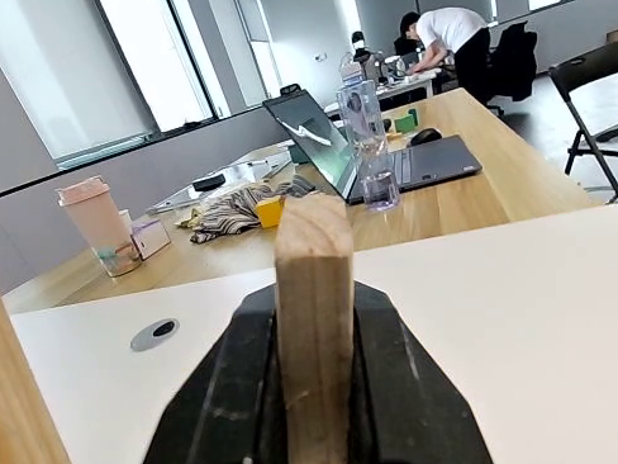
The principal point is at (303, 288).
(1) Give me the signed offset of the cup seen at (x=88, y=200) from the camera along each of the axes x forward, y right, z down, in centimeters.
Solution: (69.6, -40.0, -14.5)
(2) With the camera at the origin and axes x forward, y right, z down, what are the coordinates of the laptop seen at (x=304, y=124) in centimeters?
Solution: (79.3, -1.0, -32.3)
